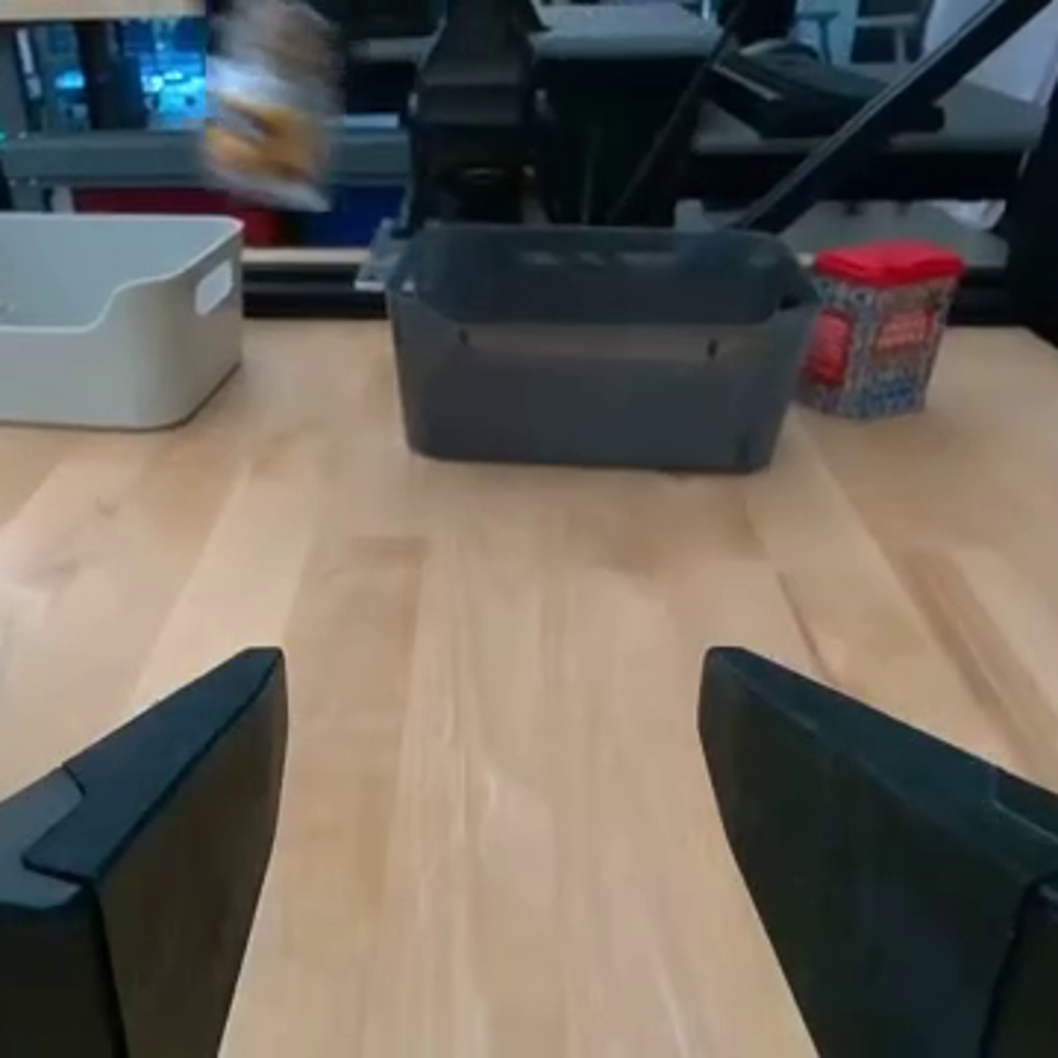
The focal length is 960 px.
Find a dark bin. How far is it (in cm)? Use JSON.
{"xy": [598, 348], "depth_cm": 42.1}
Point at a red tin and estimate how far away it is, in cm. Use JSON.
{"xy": [877, 324], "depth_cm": 46.9}
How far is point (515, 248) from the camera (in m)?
0.534
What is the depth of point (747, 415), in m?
0.429
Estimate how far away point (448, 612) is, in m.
0.360
